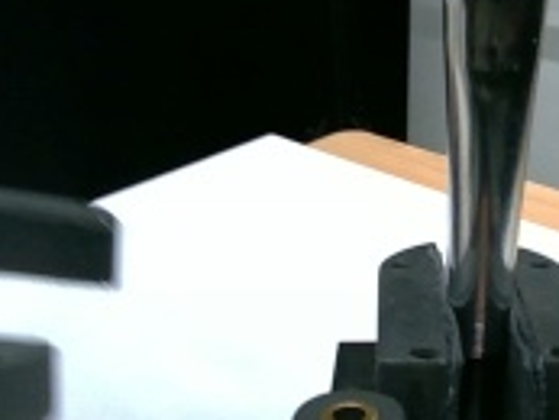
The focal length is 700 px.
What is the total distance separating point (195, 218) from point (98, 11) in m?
0.945

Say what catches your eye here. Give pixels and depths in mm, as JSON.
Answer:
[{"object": "brush", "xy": [489, 117], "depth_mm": 73}]

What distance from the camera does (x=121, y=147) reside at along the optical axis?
1457 millimetres

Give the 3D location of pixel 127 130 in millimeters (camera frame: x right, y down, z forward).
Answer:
(-285, -151, 1453)

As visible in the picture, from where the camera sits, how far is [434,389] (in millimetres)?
73

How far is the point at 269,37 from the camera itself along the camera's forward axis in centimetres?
158.7

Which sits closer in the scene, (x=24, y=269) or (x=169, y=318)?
(x=24, y=269)

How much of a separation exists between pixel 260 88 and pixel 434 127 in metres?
0.485

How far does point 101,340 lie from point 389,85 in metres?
1.358

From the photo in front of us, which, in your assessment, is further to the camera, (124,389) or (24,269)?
(124,389)

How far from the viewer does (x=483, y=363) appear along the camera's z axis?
0.084m

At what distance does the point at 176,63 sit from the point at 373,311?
1172 mm

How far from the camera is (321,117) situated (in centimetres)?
169.8

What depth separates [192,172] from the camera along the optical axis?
600 mm

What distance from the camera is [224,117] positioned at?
158.8 cm

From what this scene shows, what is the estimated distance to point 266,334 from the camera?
38.4 cm

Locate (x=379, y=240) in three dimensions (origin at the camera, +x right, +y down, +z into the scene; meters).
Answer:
(0.067, 0.020, 0.462)

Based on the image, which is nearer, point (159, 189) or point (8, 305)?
point (8, 305)
